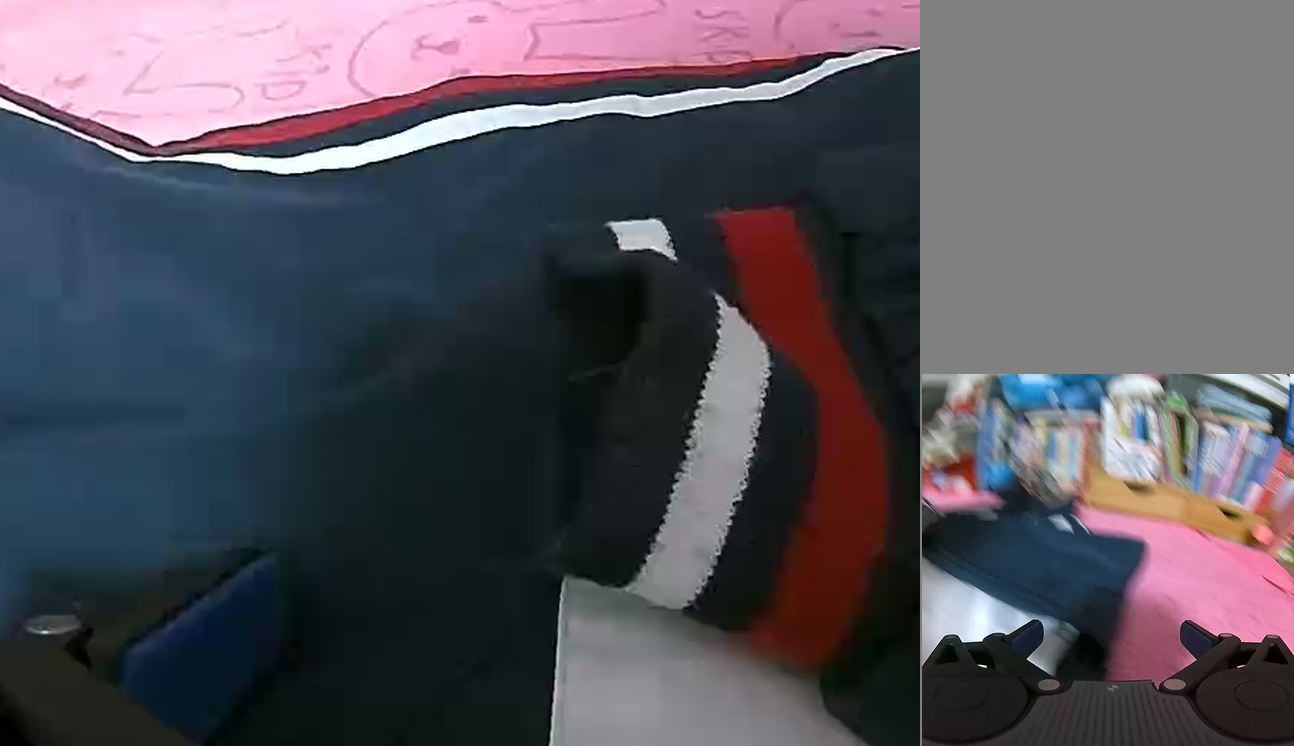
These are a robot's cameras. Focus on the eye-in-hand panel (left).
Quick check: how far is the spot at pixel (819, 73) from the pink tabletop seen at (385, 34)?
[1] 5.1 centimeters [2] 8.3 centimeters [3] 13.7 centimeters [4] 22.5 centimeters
[3]

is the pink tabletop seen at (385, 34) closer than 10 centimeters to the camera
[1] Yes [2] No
[2]

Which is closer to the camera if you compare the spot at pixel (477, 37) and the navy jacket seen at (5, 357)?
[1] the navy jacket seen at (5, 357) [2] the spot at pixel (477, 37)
[1]

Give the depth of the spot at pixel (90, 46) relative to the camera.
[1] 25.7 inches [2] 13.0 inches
[2]

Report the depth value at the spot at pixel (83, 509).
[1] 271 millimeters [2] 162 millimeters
[2]

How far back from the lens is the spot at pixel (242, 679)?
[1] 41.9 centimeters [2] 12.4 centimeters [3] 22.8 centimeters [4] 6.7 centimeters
[2]

